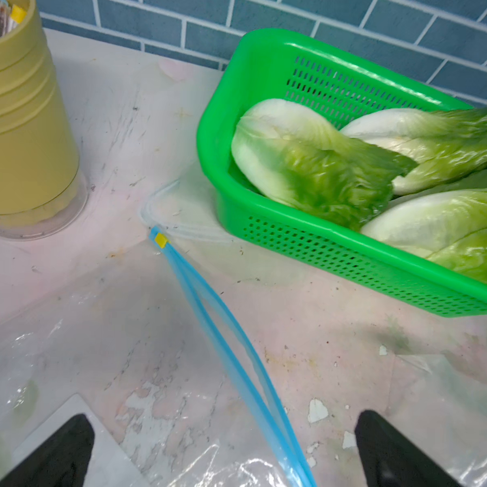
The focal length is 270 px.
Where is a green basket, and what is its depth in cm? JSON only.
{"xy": [282, 65], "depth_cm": 32.9}
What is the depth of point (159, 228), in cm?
28.4
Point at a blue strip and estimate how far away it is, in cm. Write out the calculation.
Location: (271, 418)
Edges: (227, 372), (257, 355)
Span in the image = √((257 − 227)² + (372 − 355)²) = 34 px
Physical span ≈ 3.2 cm
Depth = focal length × physical span / span in the image = 270 × 3.2 / 34 = 25.4 cm
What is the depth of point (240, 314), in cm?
26.8
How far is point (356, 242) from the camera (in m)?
0.222
